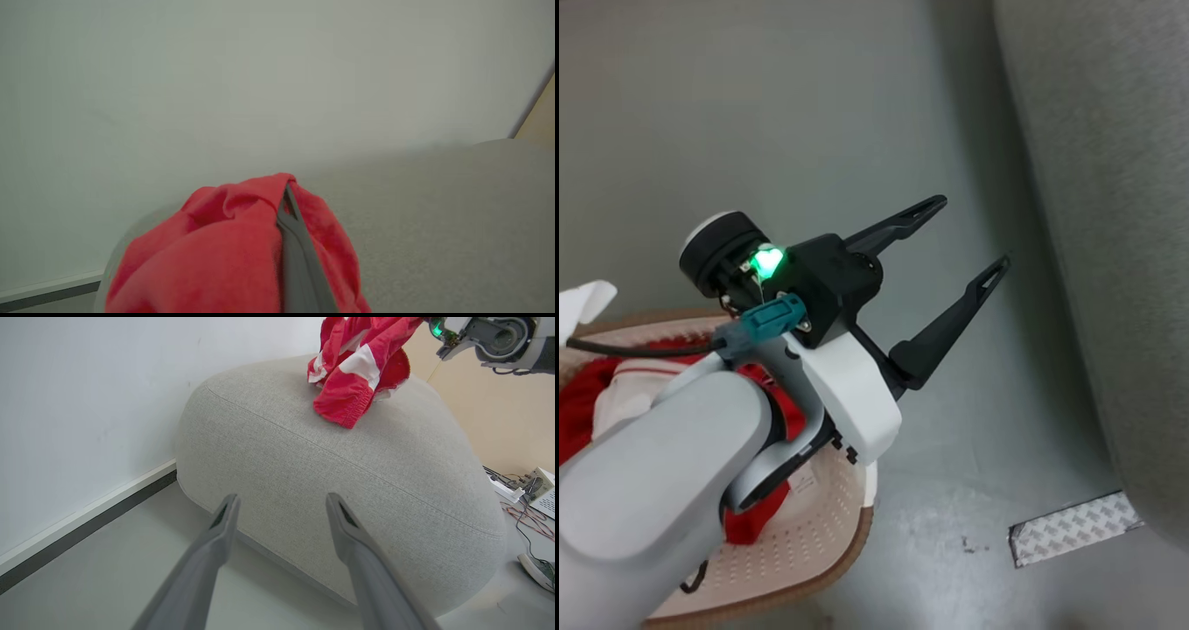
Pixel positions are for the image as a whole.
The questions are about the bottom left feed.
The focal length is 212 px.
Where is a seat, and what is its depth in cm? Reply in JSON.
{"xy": [346, 490], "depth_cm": 28.0}
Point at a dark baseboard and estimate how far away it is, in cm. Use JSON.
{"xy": [86, 526], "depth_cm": 40.2}
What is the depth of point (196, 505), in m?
0.535
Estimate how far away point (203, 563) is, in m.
0.071
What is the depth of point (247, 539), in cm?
42.1
